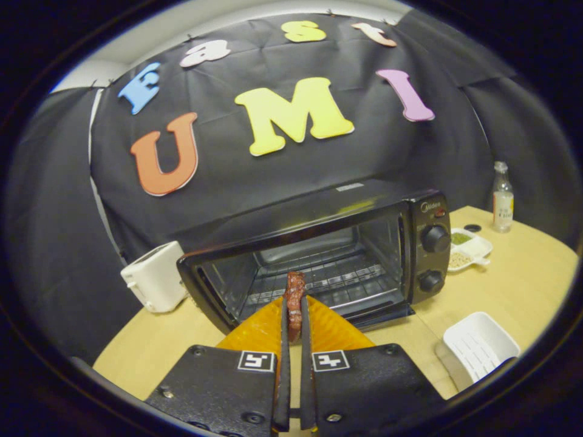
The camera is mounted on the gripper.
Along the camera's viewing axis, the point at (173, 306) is 38.9 cm out.
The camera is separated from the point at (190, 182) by 57.9 cm.
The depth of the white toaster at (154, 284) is 36.8 cm.
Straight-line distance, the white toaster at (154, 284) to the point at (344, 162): 66.2 cm.
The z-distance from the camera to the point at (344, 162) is 56.4 cm.
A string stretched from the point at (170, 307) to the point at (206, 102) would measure 76.3 cm.
